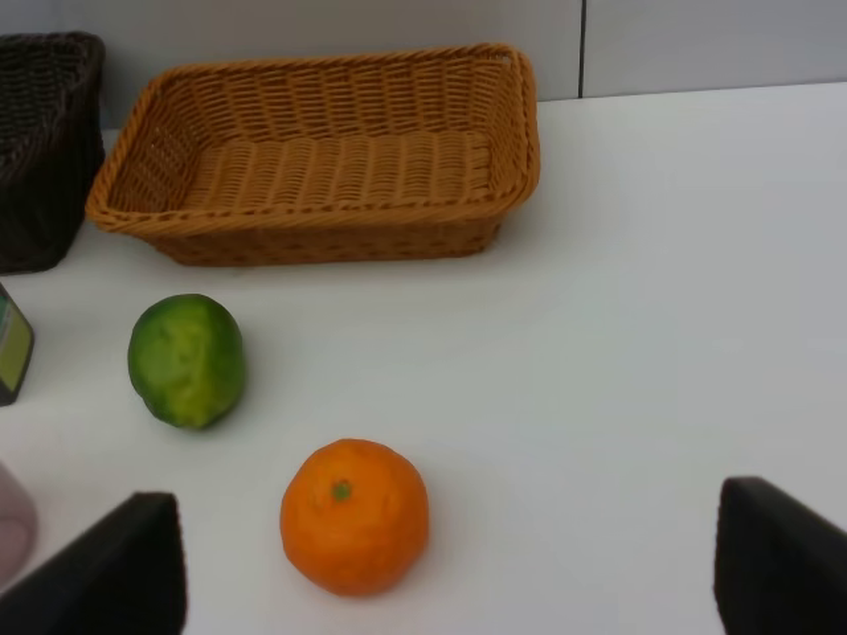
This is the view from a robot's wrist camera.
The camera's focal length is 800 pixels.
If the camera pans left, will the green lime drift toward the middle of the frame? yes
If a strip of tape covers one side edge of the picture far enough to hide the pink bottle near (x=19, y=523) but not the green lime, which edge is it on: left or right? left
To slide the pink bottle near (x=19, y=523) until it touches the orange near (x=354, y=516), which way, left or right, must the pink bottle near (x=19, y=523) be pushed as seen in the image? right
